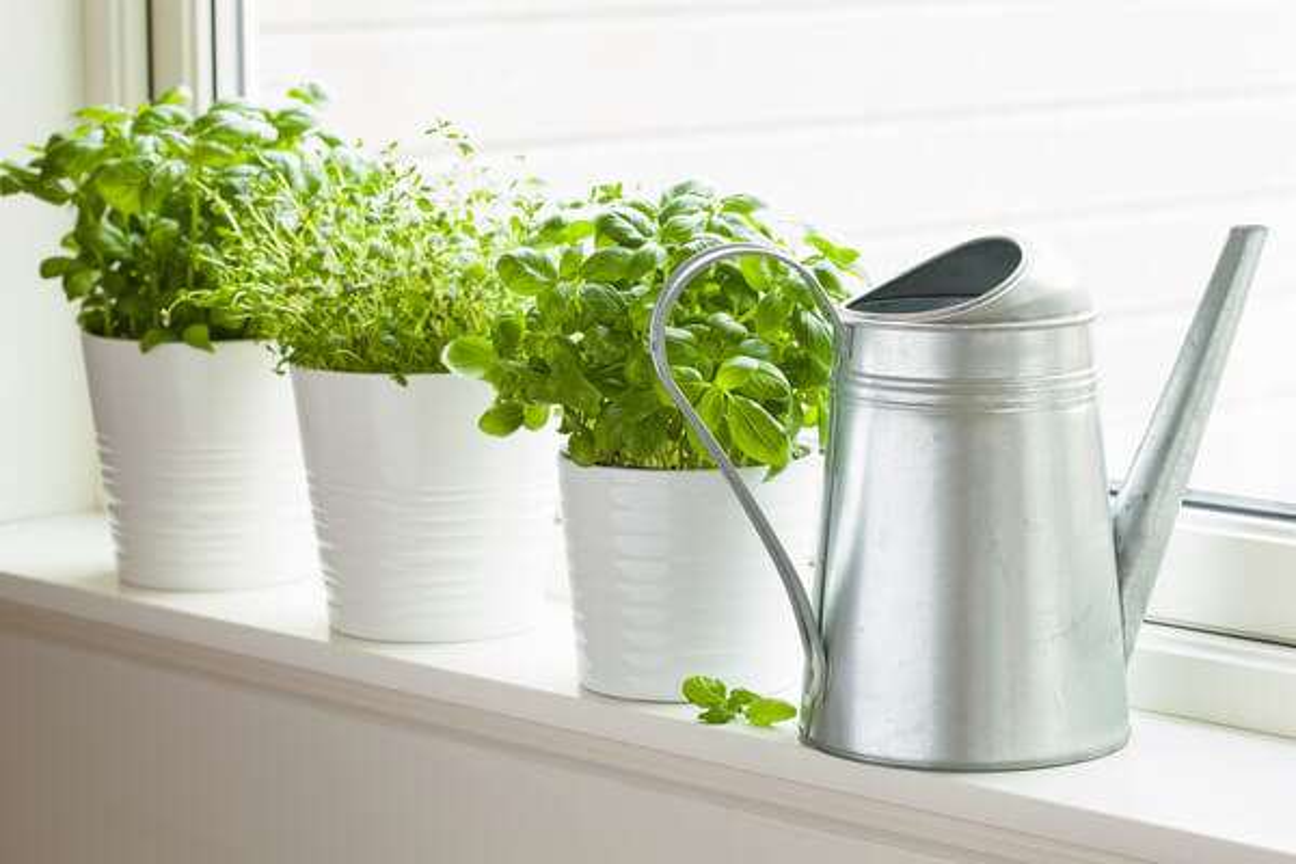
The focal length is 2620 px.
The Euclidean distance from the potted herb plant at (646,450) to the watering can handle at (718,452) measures 6 centimeters.
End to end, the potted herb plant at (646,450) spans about 25 centimeters.
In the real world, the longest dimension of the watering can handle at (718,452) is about 22 centimeters.
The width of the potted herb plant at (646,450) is 17 centimeters.
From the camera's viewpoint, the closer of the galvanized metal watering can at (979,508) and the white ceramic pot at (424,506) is the galvanized metal watering can.
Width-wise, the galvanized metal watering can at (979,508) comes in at 25 centimeters.
